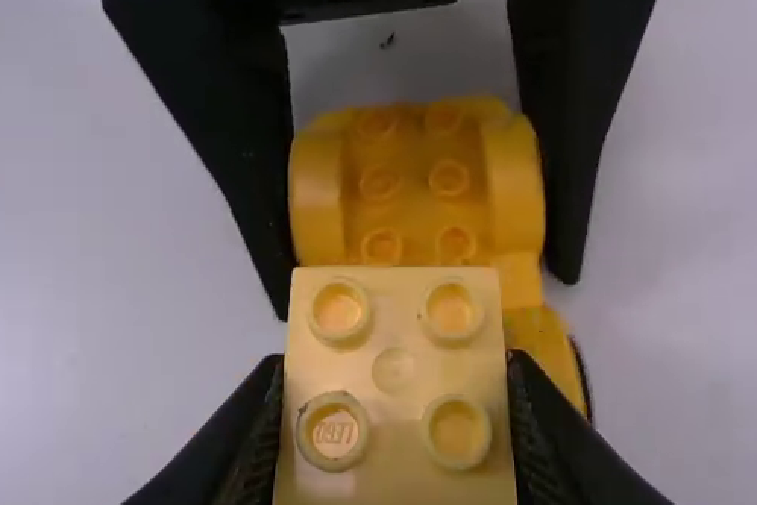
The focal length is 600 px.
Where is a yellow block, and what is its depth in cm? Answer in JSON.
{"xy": [395, 411], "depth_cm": 8.1}
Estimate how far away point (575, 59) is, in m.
0.110
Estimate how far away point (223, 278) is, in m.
0.158
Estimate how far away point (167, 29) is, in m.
0.102
